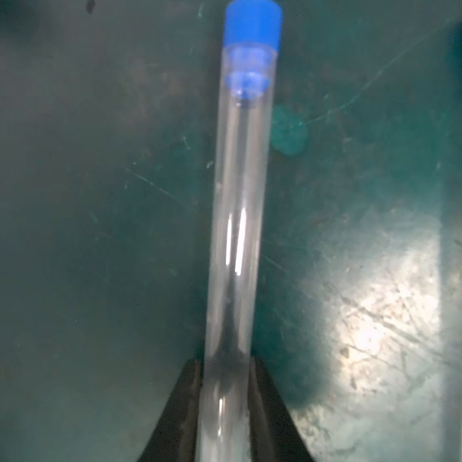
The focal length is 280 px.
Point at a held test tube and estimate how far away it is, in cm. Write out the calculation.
Location: (235, 237)
Endpoints: (211, 237), (260, 240)
Size in the image = sqrt((260 - 211)^2 + (240 - 237)^2) = 49 px
Physical size ≈ 1.5 cm
Depth = focal length * physical size / size in the image = 280 * 1.5 / 49 = 8.6 cm
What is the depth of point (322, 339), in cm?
8.8
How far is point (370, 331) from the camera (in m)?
0.086
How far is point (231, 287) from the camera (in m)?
0.084
